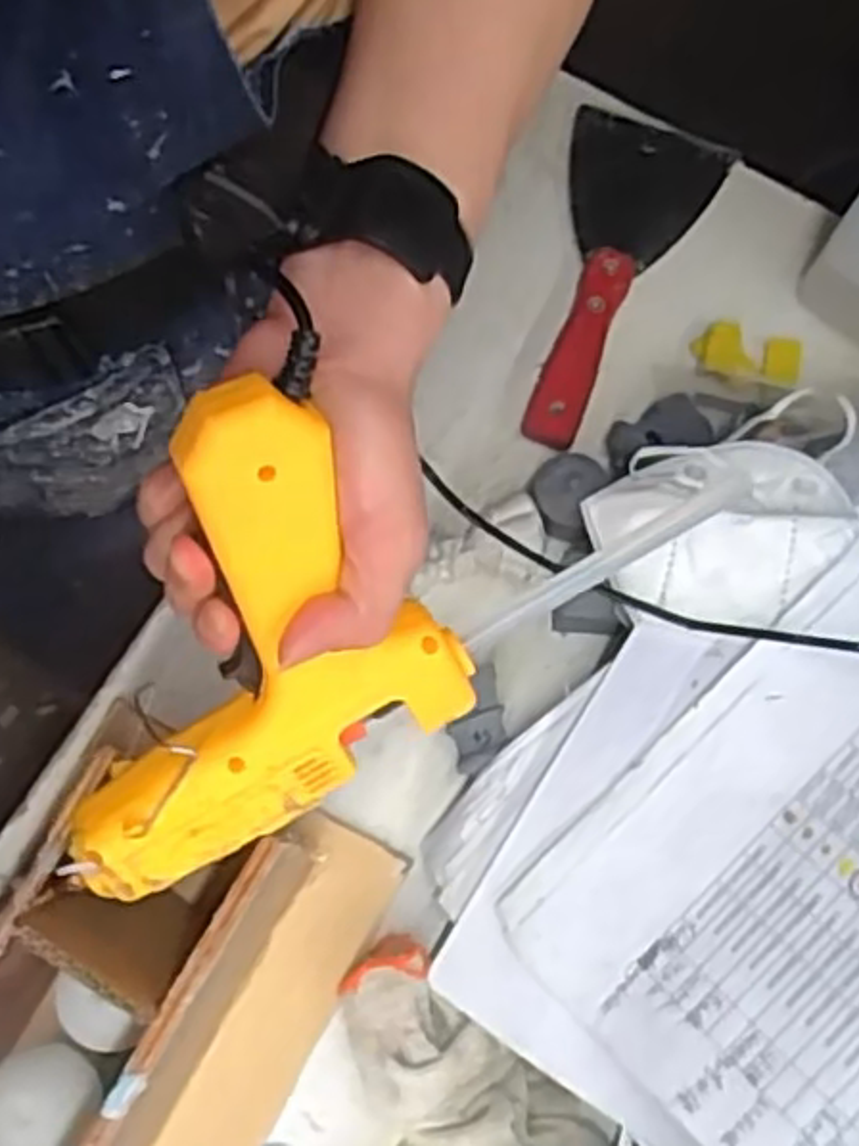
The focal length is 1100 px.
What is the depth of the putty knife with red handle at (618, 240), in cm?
63.7
